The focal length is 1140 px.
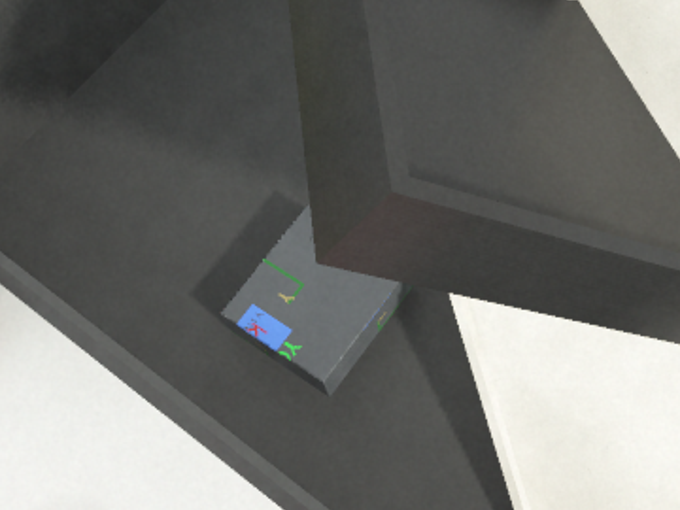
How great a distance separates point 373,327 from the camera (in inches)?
24.65

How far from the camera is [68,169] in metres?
0.711

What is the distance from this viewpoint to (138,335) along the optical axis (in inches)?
25.90

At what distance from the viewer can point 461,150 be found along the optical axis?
439mm

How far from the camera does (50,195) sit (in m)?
0.704
